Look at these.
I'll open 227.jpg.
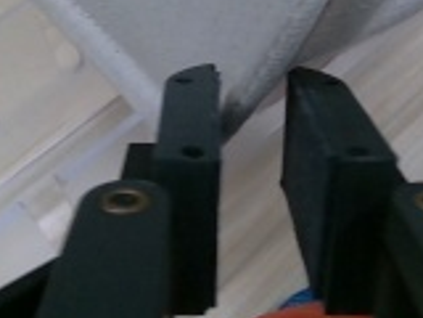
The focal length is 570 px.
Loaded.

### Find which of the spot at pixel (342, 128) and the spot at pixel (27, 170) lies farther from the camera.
the spot at pixel (27, 170)

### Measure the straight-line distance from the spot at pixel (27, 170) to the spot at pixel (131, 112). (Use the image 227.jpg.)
roughly 0.048 meters

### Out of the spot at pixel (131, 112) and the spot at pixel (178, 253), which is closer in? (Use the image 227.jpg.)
the spot at pixel (178, 253)

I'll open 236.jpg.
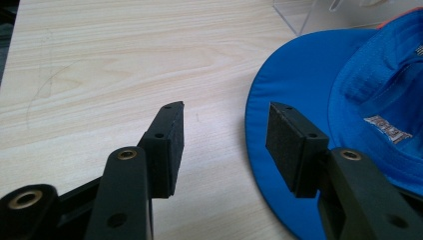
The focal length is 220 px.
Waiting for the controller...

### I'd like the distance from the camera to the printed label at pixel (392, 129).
roughly 0.165 meters

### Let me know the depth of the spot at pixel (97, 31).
roughly 0.216 meters

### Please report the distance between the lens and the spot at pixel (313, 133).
roughly 0.076 meters

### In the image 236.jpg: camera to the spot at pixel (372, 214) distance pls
roughly 0.048 meters

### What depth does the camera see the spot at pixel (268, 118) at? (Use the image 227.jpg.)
roughly 0.227 meters

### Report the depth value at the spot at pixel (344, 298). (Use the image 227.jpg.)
roughly 0.089 meters

